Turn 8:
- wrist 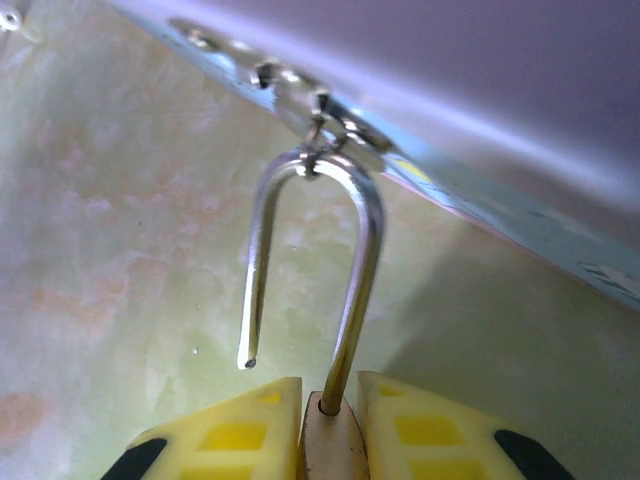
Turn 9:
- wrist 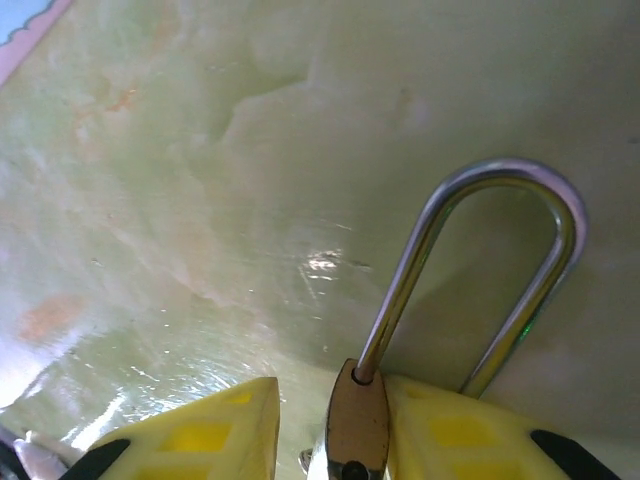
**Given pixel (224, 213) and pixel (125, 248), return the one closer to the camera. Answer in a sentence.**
It's pixel (224, 213).

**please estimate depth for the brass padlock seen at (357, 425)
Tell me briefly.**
Roughly 3.2 inches.

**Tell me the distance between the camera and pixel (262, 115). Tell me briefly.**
3.2 inches or so.

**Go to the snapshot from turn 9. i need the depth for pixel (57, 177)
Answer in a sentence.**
That's 5.1 inches.

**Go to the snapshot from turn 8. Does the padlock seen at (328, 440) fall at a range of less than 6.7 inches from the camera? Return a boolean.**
True

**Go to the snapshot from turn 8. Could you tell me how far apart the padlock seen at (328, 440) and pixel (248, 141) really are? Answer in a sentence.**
They're about 3.6 inches apart.

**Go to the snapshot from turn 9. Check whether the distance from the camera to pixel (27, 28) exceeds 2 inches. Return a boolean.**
True

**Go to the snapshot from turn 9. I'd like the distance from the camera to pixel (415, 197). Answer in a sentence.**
Pixel (415, 197) sits about 2.8 inches away.

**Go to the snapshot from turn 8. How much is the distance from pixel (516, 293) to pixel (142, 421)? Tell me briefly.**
Roughly 4.9 inches in a straight line.

